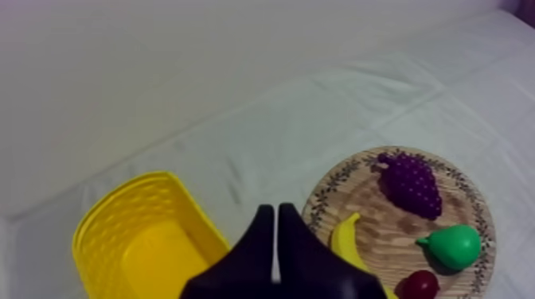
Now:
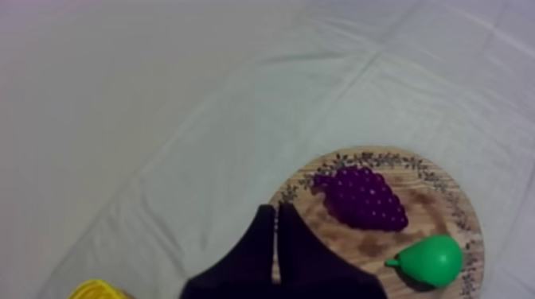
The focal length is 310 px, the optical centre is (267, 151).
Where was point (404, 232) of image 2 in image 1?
[436, 222]
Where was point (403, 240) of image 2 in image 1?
[433, 228]
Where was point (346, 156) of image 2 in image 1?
[403, 152]
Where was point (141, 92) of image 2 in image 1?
[254, 49]
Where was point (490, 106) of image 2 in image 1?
[520, 155]
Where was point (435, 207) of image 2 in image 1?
[463, 211]
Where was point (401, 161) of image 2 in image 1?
[445, 169]
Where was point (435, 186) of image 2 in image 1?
[467, 195]
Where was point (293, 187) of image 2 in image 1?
[357, 161]
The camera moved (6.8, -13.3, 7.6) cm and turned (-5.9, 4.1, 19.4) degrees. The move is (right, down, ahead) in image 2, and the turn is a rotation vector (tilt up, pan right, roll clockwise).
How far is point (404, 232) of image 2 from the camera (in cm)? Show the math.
Match in image 1: (436, 222)
Lens distortion: too large to triangulate
Estimated depth ≈ 38.3 cm
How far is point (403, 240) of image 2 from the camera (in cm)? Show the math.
Match in image 1: (433, 228)
Lens distortion: too large to triangulate
Estimated depth ≈ 37.9 cm
